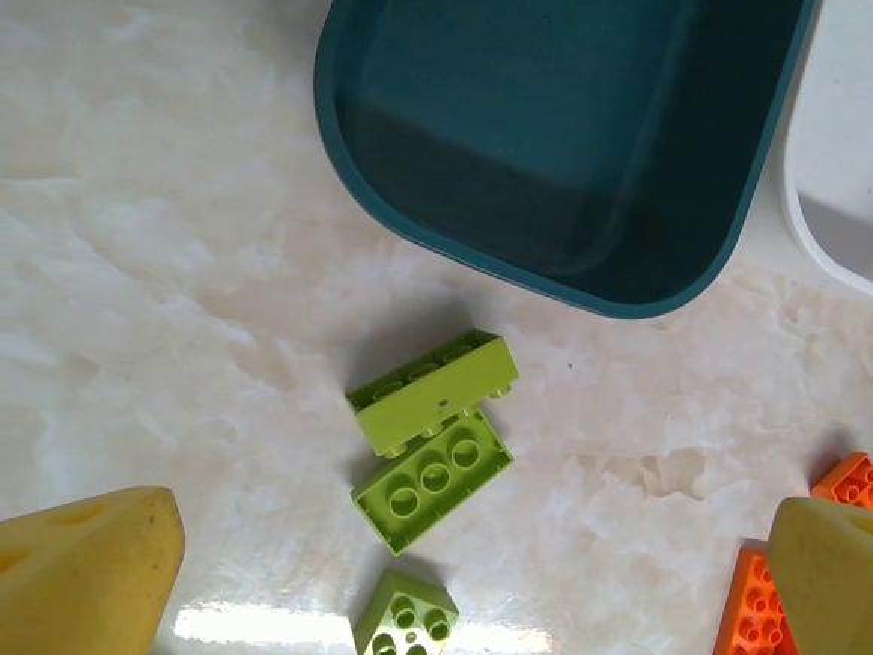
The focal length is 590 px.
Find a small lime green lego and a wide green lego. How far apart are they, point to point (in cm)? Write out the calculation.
Small lime green lego: at (410, 618), depth ≈ 23.8 cm
Wide green lego: at (407, 405), depth ≈ 22.2 cm
Difference across the image ≈ 8.9 cm
Depth difference = 23.8 − 22.2 = 1.6 cm
Straight-line distance = √(difference across the image² + depth difference²) = √(8.9² + 1.6²) = 9.0 cm
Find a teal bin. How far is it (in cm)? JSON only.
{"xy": [550, 112], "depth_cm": 26.5}
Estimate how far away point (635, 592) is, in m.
0.299
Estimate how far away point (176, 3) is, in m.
0.217
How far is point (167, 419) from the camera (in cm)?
22.4
